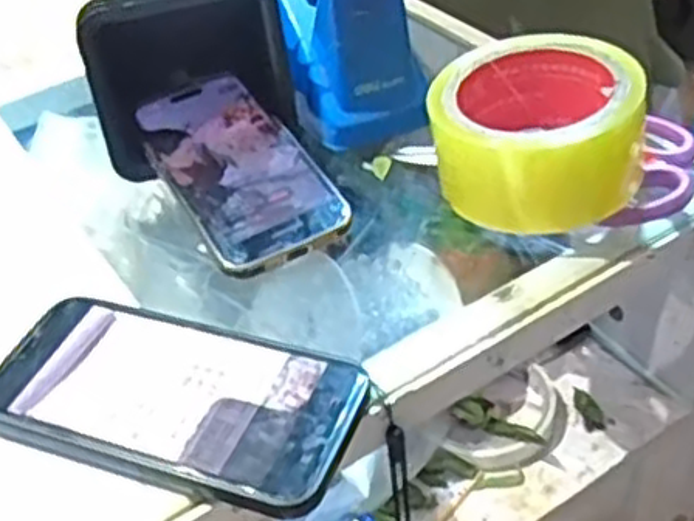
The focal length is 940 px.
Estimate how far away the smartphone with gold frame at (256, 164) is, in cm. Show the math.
Edges: (183, 88), (299, 256)
Physical span ≈ 11.0 cm
Span in the image = √((299 − 183)² + (256 − 88)²) = 204 px
Distance from the camera = focal length × physical span / span in the image = 940 × 11.0 / 204 = 50.7 cm
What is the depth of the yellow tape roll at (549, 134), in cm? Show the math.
Edges: (426, 108), (647, 108)
Physical span ≈ 11.0 cm
Span in the image = 647 − 426 = 221 px
Distance from the camera = focal length × physical span / span in the image = 940 × 11.0 / 221 = 46.8 cm
